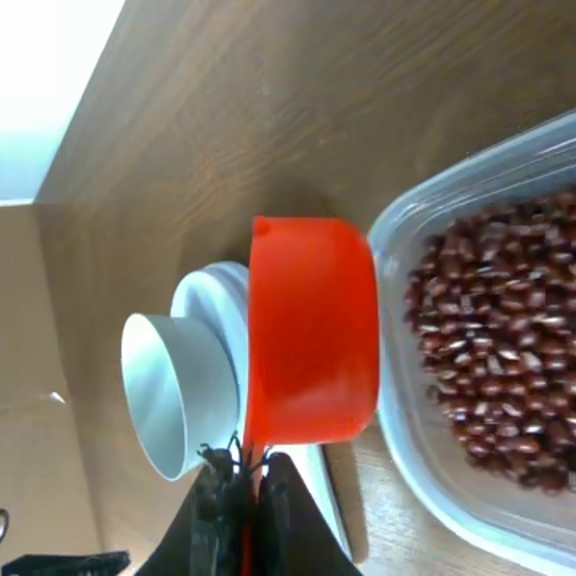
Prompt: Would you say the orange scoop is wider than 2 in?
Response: No

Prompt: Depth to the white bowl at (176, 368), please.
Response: Around 12.8 in

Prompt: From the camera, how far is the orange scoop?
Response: Around 4.2 in

